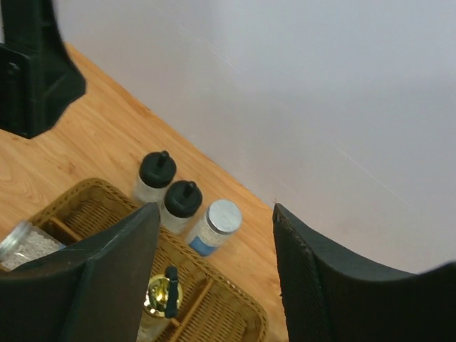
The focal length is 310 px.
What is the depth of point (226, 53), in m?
0.550
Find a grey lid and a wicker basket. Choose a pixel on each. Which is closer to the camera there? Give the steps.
Grey lid: pixel (224, 216), depth ≈ 47.4 cm
Wicker basket: pixel (222, 315), depth ≈ 53.0 cm
Comparison: 47.4 < 53.0
Closer to the camera: grey lid
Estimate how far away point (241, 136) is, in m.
0.640
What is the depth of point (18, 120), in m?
0.175
